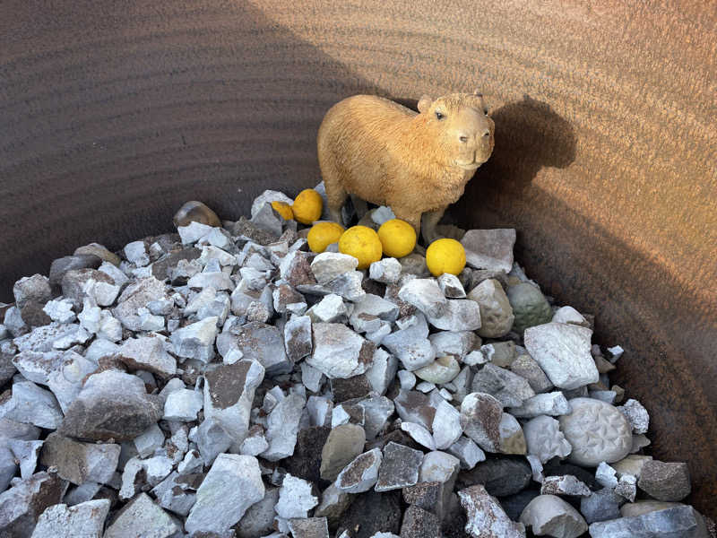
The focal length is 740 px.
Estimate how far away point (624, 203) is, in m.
0.967
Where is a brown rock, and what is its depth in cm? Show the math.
Location: (665, 480)
Opposite edges: (640, 475), (689, 484)
Size in pixels = √((689 − 640)² + (484 − 475)²) = 50 px
True size ≈ 5.9 cm
Depth = focal length × true size / size in pixels = 740 × 5.9 / 50 = 87.3 cm
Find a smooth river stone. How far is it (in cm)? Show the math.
Location: (596, 432)
Opposite edges: (570, 404), (626, 455)
Size in pixels = √((626 − 570)² + (455 − 404)²) = 76 px
True size ≈ 9.3 cm
Depth = focal length × true size / size in pixels = 740 × 9.3 / 76 = 90.6 cm
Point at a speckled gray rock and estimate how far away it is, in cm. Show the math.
Location: (111, 409)
Opposite edges: (63, 420), (159, 398)
Size in pixels = √((159 − 63)² + (420 − 398)²) = 98 px
True size ≈ 11.6 cm
Depth = focal length × true size / size in pixels = 740 × 11.6 / 98 = 87.6 cm
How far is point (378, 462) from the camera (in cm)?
84.1
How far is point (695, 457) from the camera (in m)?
0.892
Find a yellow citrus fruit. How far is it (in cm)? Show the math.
Location: (361, 245)
Opposite edges: (344, 231), (379, 259)
Size in pixels = √((379 − 344)² + (259 − 231)²) = 45 px
True size ≈ 6.1 cm
Depth = focal length × true size / size in pixels = 740 × 6.1 / 45 = 100.3 cm
